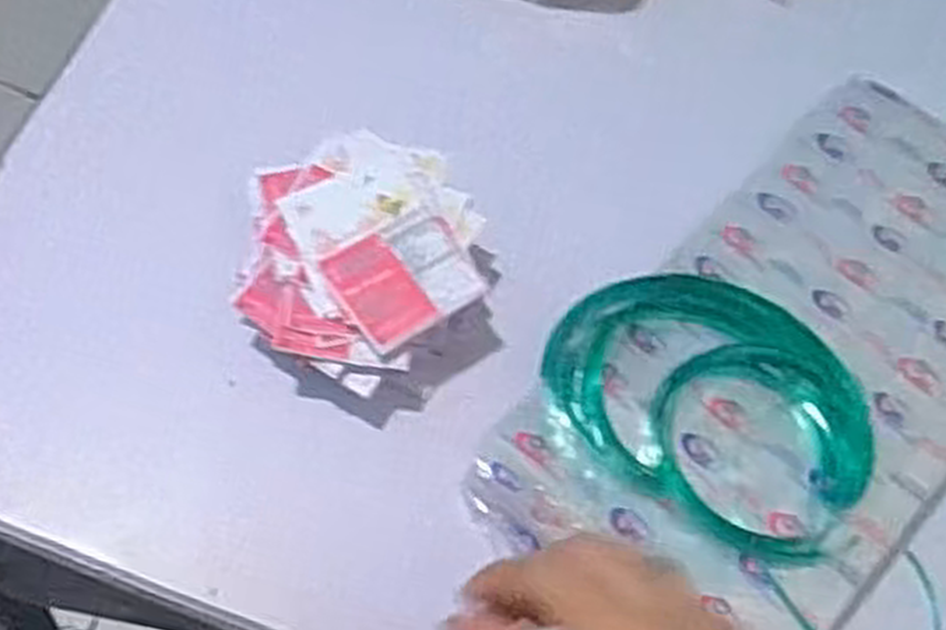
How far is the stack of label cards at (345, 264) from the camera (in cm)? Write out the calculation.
Edges: (361, 132), (361, 395)
Physical span: about 12.2 cm
Span in pixels = 395 - 132 = 263 px
Focal length: about 1100 px
Distance from the camera = focal length * physical span / span in pixels = 1100 * 12.2 / 263 = 51.0 cm
